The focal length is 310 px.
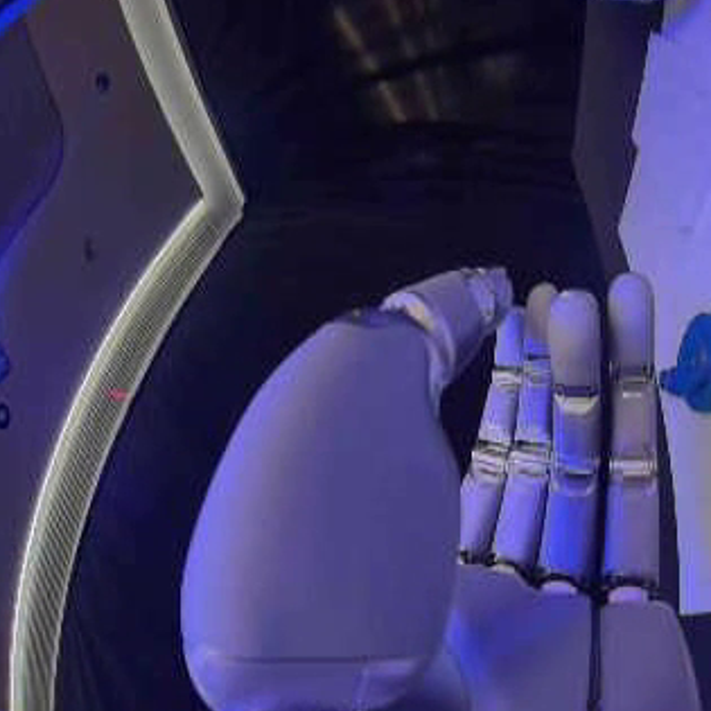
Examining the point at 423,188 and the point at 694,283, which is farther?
the point at 423,188

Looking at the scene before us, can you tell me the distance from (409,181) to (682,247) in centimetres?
120.1

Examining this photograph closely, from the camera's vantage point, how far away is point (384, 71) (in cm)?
101.8

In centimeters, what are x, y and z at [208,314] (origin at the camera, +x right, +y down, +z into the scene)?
(-69.8, -15.7, 139.8)

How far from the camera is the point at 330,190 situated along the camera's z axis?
59.00 inches

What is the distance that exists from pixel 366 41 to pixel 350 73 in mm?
193

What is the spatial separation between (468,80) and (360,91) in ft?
1.500

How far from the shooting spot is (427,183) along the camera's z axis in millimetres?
1181

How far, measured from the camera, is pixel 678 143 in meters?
0.141

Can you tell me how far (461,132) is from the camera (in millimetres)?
1004

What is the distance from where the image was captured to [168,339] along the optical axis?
147.5 cm

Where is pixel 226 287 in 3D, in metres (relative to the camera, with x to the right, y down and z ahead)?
(-0.628, -0.262, 1.444)

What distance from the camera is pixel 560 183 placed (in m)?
0.872

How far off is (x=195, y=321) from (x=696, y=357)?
1.660 meters

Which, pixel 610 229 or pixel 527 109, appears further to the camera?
pixel 527 109

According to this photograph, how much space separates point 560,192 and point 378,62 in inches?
31.55

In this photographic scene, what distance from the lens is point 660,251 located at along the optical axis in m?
0.193

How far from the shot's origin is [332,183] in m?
1.474

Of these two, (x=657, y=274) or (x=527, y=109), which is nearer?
(x=657, y=274)

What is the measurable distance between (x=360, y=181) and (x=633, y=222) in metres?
1.275

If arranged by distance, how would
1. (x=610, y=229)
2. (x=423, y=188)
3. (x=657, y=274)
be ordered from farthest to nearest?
(x=423, y=188)
(x=610, y=229)
(x=657, y=274)

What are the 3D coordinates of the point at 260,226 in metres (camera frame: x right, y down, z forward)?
(-0.523, -0.549, 1.603)

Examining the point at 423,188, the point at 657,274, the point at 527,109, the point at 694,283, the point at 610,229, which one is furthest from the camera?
the point at 423,188
